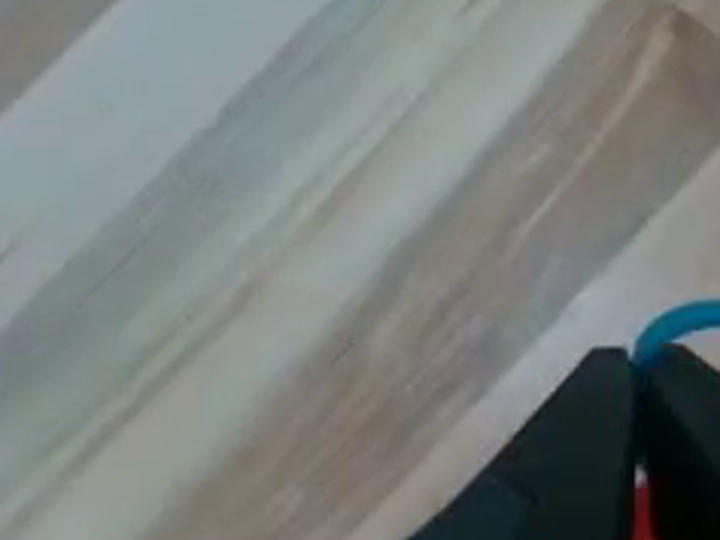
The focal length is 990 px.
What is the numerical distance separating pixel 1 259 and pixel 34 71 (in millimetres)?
46

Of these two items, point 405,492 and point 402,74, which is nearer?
point 405,492

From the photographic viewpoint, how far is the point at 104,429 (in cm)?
21.0

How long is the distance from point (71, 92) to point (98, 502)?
0.09 m

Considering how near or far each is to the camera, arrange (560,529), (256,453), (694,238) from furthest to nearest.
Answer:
1. (256,453)
2. (694,238)
3. (560,529)

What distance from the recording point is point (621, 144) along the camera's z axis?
0.18 meters

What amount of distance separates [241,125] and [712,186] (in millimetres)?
101

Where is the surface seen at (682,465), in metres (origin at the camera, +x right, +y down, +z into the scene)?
(0.027, 0.017, 0.081)

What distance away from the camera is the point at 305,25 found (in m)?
0.22

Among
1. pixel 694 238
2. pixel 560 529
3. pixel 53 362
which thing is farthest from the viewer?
pixel 53 362

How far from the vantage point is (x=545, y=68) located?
0.19m

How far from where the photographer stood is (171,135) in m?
0.23

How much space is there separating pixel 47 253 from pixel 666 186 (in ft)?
0.44

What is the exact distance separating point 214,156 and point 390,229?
0.148 feet

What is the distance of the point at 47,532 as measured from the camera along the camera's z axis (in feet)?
0.68

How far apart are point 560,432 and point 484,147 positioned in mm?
120

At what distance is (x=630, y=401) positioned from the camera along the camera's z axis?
8.8cm

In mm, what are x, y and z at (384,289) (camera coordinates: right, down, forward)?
(6, 4, 194)

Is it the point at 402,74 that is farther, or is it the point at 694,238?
the point at 402,74

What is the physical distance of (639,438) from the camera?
0.287ft

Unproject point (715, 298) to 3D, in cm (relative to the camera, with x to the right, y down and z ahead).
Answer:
(6.3, 0.5, 16.8)

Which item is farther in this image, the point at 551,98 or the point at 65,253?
the point at 65,253

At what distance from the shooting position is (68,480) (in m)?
0.21
